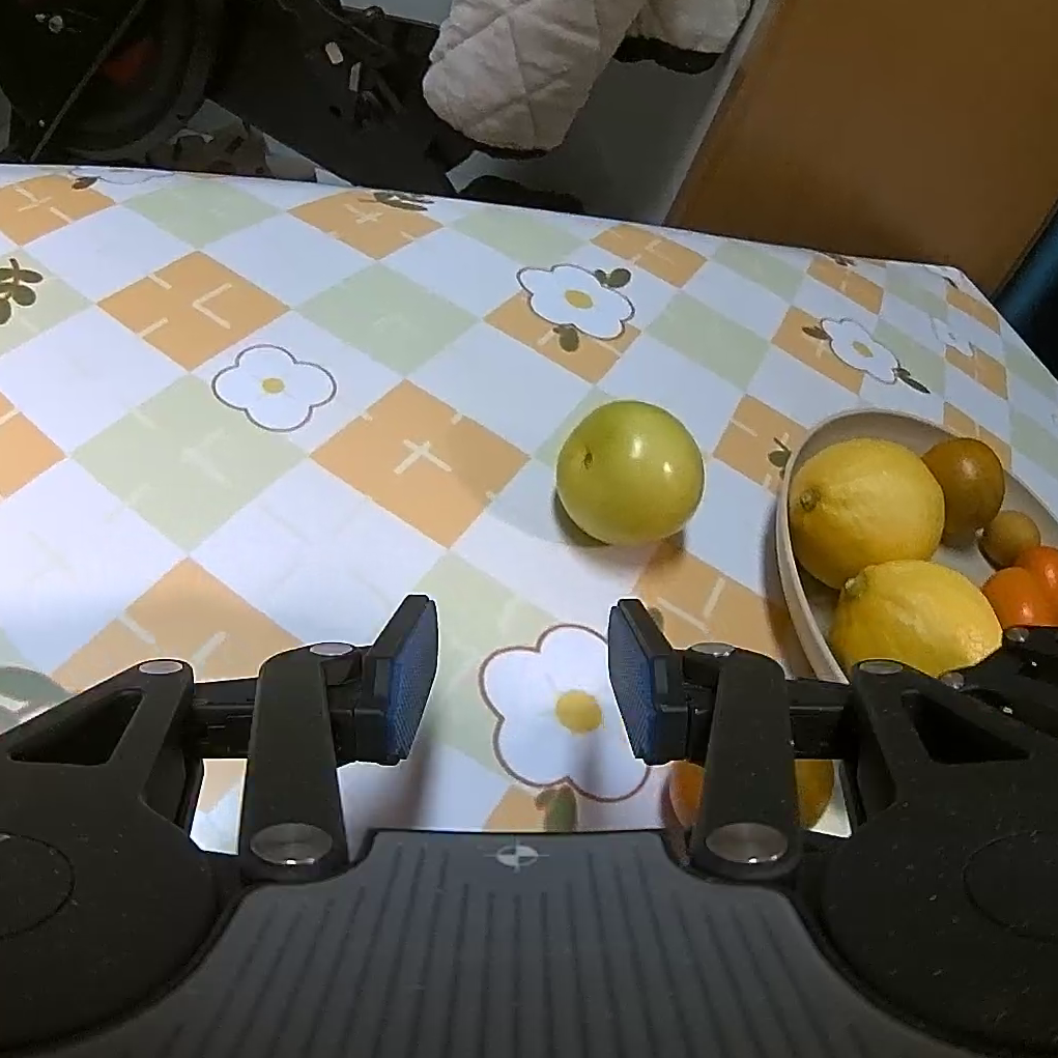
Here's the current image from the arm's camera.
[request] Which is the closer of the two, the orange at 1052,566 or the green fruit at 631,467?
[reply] green fruit
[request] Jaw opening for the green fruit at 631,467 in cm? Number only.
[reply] 4.6
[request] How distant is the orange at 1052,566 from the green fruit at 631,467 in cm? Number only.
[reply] 20.0
